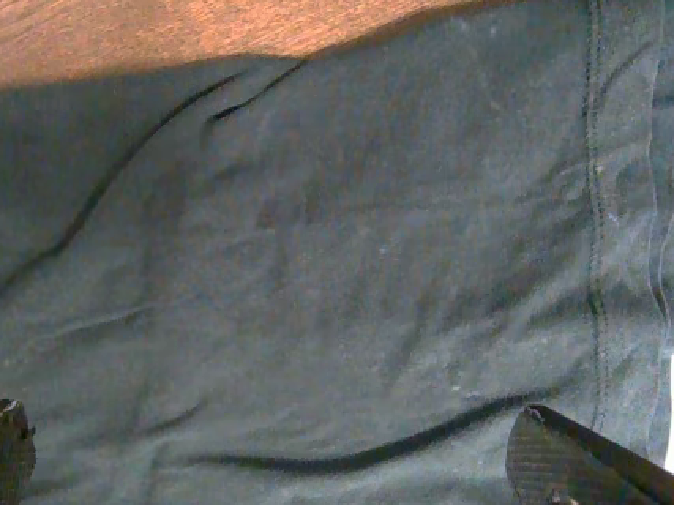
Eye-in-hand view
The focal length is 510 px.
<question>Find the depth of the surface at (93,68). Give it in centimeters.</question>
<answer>The depth is 23.2 cm.</answer>
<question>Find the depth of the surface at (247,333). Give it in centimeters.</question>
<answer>The depth is 24.4 cm.</answer>
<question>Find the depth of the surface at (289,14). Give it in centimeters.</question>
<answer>The depth is 22.7 cm.</answer>
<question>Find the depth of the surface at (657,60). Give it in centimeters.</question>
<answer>The depth is 22.6 cm.</answer>
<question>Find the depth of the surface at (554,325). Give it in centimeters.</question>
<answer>The depth is 24.0 cm.</answer>
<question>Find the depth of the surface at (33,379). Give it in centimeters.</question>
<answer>The depth is 25.0 cm.</answer>
